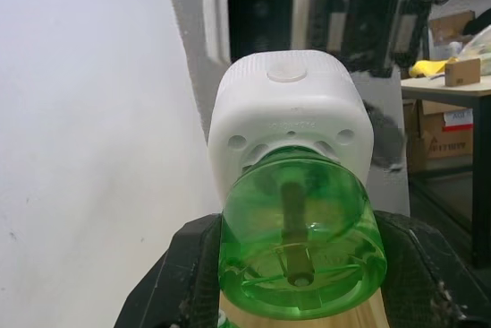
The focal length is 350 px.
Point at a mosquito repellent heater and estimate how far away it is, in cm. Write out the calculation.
Position in the image: (292, 109)
Edge pixels: (209, 131), (365, 112)
Apparent size = √((365 - 209)² + (131 - 112)²) = 157 px
True size ≈ 4.8 cm
Depth = focal length · true size / apparent size = 350 · 4.8 / 157 = 10.7 cm
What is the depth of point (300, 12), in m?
0.17
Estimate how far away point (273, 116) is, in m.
0.10
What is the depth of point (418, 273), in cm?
7.1
